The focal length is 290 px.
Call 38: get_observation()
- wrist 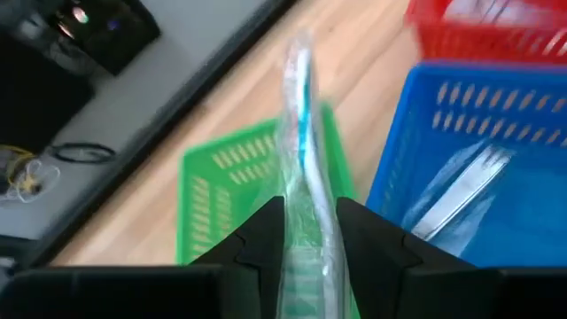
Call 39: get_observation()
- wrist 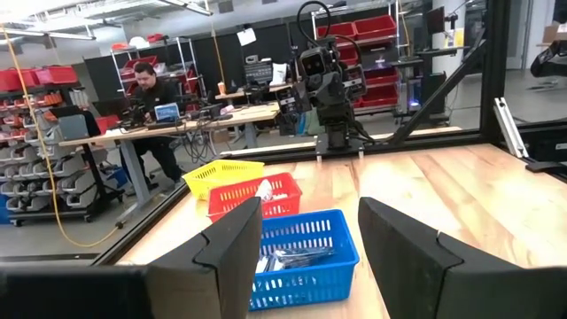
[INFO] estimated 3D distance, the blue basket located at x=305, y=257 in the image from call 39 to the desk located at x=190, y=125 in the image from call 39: 198.8 cm
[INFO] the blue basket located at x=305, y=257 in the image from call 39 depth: 36.4 cm
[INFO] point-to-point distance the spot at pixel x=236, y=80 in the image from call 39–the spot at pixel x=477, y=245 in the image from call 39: 485.4 cm
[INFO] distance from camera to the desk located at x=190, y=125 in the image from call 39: 216.3 cm
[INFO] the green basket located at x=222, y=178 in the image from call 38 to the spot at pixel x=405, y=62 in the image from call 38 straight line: 17.9 cm
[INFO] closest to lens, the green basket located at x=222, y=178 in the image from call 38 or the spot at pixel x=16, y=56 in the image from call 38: the green basket located at x=222, y=178 in the image from call 38
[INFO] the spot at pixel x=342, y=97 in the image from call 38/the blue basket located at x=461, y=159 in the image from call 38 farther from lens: the spot at pixel x=342, y=97 in the image from call 38
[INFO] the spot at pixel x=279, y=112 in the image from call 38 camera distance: 25.9 cm
